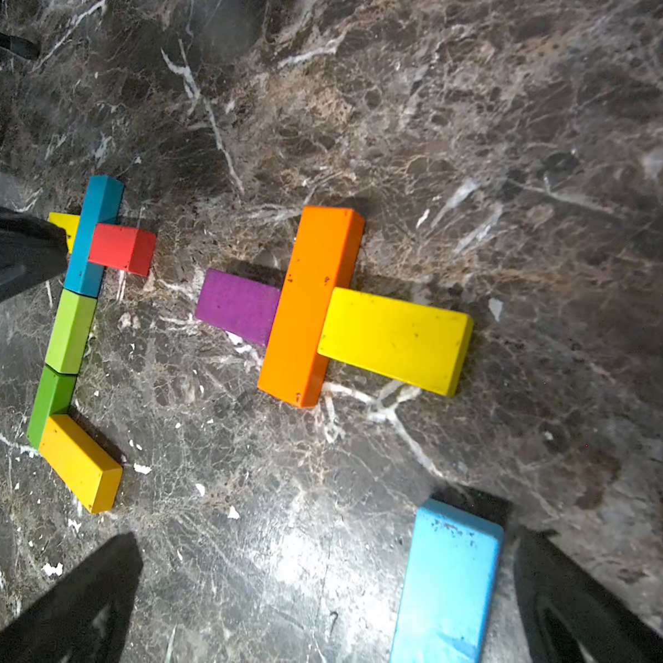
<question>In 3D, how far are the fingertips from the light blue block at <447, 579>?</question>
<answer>I'd put it at 6.4 centimetres.</answer>
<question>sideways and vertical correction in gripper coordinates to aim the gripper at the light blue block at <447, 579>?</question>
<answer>You'd move 4.5 centimetres to the right and 4.1 centimetres down.</answer>
